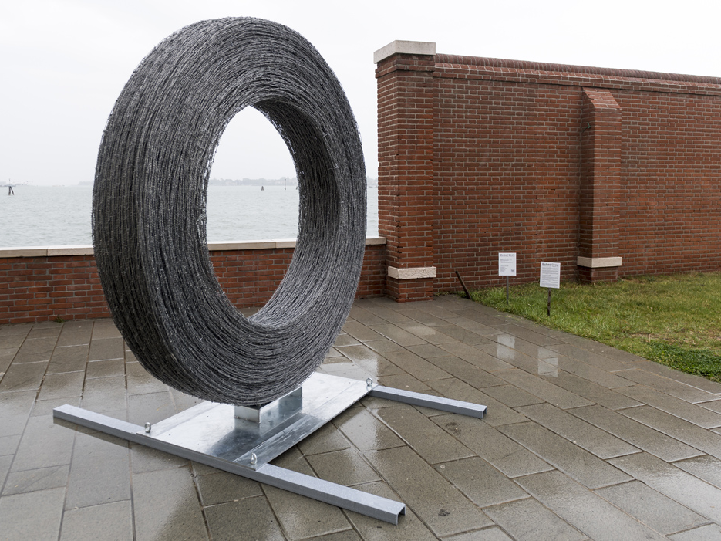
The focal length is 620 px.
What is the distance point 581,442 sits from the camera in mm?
3578

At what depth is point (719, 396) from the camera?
14.4ft

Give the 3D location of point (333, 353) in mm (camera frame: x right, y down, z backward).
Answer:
(-246, 755, -5633)

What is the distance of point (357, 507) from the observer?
9.38 feet

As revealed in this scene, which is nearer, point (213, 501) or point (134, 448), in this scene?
point (213, 501)

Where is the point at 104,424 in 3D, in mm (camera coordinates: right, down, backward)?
(-1571, 947, -3801)

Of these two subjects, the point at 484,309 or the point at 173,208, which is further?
the point at 484,309

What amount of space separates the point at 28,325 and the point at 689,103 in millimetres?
10099

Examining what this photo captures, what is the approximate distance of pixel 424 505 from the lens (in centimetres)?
291

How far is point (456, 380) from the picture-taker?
476 cm

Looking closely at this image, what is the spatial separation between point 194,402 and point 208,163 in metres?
1.94

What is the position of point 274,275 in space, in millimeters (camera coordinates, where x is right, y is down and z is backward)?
(-1075, 58, -7752)

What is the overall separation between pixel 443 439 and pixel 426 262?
4.61m

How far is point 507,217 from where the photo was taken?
8.87 meters

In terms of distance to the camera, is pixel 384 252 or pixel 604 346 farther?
pixel 384 252

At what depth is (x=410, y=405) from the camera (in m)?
4.23

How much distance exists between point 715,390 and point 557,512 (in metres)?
2.45

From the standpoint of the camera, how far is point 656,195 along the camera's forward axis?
9.89 m

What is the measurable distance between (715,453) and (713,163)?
845 centimetres

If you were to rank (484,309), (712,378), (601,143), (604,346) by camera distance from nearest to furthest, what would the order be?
1. (712,378)
2. (604,346)
3. (484,309)
4. (601,143)

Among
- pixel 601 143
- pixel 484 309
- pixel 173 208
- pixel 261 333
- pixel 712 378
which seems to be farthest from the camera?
pixel 601 143

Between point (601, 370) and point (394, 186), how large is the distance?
12.7ft

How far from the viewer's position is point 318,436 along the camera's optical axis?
372cm
